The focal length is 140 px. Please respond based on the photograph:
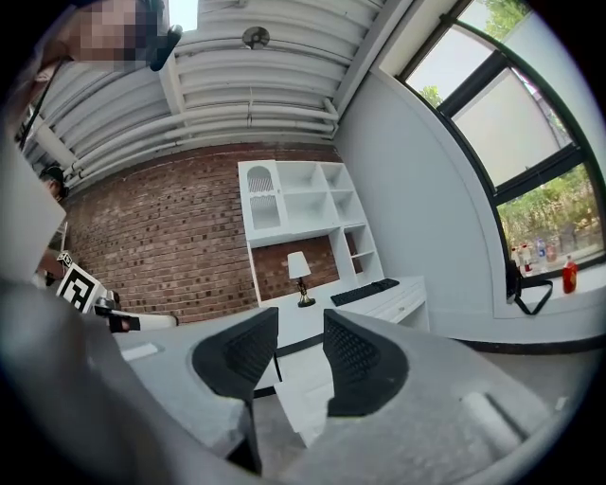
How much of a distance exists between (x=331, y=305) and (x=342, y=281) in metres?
0.42

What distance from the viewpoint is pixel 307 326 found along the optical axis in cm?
59.7

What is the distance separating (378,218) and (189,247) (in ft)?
5.77

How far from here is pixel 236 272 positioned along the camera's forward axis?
3.611 ft

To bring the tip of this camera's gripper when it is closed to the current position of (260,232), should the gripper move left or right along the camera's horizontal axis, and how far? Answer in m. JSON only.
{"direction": "left", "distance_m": 0.241}

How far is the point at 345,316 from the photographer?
0.256ft

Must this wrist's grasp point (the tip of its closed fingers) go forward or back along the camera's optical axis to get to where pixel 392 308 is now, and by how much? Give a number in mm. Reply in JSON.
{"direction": "forward", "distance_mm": 529}

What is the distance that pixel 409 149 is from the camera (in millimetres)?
876

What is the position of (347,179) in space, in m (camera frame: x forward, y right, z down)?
(1.281, 0.471, -0.595)

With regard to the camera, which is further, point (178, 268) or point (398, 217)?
point (398, 217)

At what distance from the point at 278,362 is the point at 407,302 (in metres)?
0.76

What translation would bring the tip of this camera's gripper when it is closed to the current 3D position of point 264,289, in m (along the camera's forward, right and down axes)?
(1.019, -0.276, 0.344)

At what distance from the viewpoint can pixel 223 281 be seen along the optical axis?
1056 mm

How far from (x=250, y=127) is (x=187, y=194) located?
3.088 ft

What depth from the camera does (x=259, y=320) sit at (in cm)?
8.0

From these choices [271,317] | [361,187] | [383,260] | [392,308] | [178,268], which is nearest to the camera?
[271,317]

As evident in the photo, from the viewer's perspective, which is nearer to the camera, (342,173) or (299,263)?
(299,263)

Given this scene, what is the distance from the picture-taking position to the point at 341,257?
3.787 ft

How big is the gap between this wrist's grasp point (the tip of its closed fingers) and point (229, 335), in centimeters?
5.7

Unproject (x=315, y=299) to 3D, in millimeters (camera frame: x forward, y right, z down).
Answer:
(1037, 126, 446)

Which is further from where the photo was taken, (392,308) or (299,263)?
(299,263)

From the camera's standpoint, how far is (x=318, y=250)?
4.366 feet

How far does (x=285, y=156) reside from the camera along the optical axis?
1.52m

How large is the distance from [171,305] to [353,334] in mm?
1430

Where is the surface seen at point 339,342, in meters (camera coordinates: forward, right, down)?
(0.073, 0.024, 0.060)

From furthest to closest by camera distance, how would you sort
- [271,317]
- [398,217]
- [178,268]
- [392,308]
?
[398,217] > [178,268] > [392,308] > [271,317]

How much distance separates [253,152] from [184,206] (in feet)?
3.04
